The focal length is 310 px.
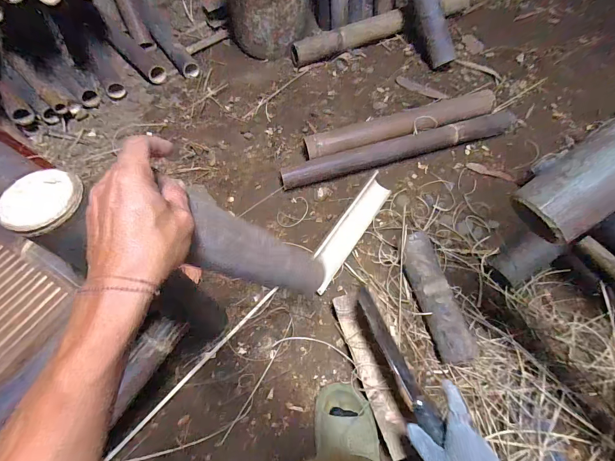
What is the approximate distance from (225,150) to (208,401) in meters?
0.675

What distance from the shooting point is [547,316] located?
653mm

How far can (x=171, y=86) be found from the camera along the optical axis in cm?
107.2

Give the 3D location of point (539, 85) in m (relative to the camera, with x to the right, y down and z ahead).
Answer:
(0.760, -0.476, 1.017)

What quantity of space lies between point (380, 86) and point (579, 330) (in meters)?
0.843

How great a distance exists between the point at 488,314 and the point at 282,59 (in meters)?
1.031

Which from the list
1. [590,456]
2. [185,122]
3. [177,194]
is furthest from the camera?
[185,122]

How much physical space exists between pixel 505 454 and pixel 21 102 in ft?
4.897

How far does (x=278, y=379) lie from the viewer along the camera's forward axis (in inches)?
25.31

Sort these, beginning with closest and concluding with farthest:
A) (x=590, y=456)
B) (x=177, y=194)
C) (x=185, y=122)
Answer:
(x=177, y=194)
(x=590, y=456)
(x=185, y=122)

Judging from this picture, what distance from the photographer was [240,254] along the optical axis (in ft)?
1.235

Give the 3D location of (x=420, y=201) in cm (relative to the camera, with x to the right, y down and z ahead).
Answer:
(29.8, -7.6, 82.6)

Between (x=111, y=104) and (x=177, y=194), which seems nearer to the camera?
(x=177, y=194)

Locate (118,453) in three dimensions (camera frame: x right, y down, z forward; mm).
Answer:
(-343, 405, 581)

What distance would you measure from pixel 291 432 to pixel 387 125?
2.525 ft

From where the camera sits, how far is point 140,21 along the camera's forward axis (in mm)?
1161

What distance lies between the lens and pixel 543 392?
1.950 ft

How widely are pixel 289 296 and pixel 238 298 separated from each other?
0.116 meters

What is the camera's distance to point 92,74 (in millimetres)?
1087

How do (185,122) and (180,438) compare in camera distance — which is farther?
(185,122)

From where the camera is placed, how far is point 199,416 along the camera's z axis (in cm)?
62.1

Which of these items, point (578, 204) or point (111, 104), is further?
point (111, 104)

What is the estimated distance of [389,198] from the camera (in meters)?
0.833
